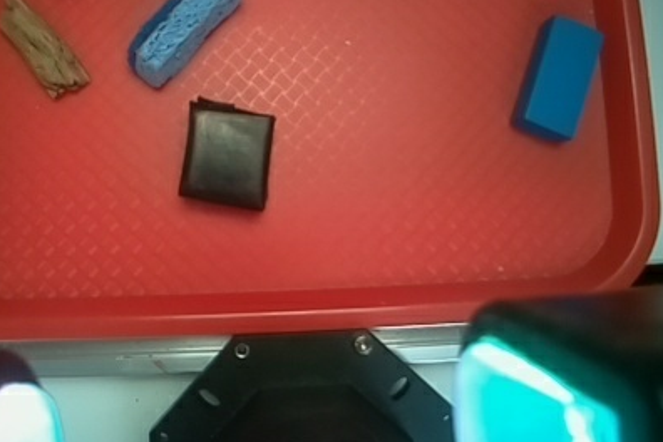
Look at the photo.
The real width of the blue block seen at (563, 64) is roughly 0.033 m.
